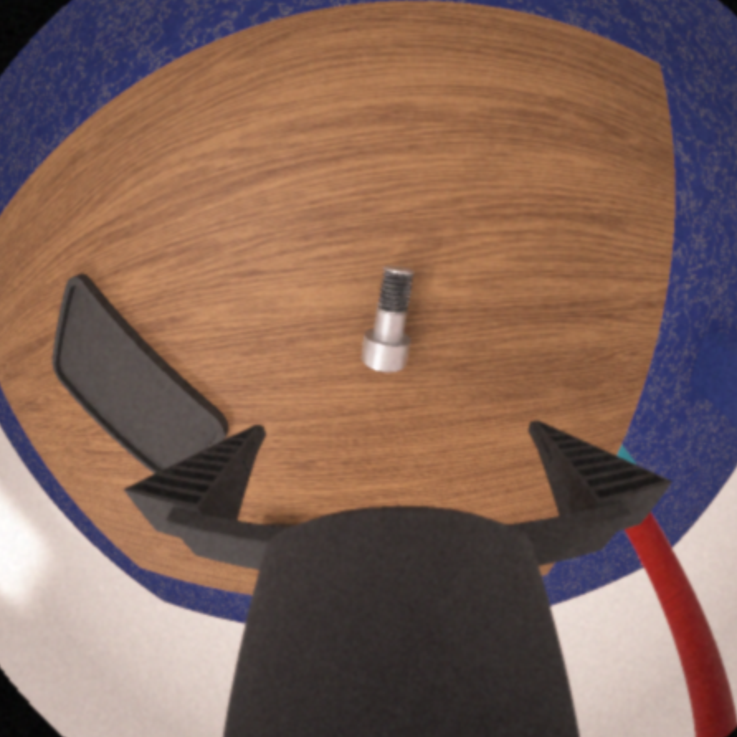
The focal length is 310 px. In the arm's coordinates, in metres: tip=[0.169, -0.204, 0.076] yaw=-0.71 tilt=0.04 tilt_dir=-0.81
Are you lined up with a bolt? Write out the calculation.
Bolt: pixel (390, 323)
Where the gripper would land: (391, 347)
Error right in the picture ≈ 0.001 m
Error up in the picture ≈ 0.014 m
Picture right, in the arm's axes = (cos(yaw), sin(yaw)) = (cos(-0.71), sin(-0.71)) = (0.758, -0.652)
Picture up, in the arm's axes = (-sin(yaw), cos(yaw)) = (0.652, 0.758)
Move = error right · picture right + error up · picture up = 0.001 · (0.758, -0.652) + 0.014 · (0.652, 0.758) = (0.010, 0.010) m
New position = tip + move = (0.169, -0.204) + (0.010, 0.010) = (0.179, -0.194) m
Length of the move = √(0.010² + 0.010²) = 0.014 m
Lined up (within 0.02 m)? 0.014 < 0.02, so yes
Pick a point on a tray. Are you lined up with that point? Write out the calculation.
Tray: pixel (129, 382)
Where the gripper would land: (391, 347)
Error right in the picture ≈ -0.256 m
Error up in the picture ≈ -0.035 m
Picture right, in the arm's axes = (cos(yaw), sin(yaw)) = (cos(-0.71), sin(-0.71)) = (0.758, -0.652)
Picture up, in the arm's axes = (-sin(yaw), cos(yaw)) = (0.652, 0.758)
Move = error right · picture right + error up · picture up = -0.256 · (0.758, -0.652) + (-0.035) · (0.652, 0.758) = (-0.217, 0.140) m
New position = tip + move = (0.169, -0.204) + (-0.217, 0.140) = (-0.048, -0.064) m
Length of the move = √((-0.217)² + 0.140²) = 0.258 m
Lined up (within 0.02 m)? 0.258 ≥ 0.02, so no
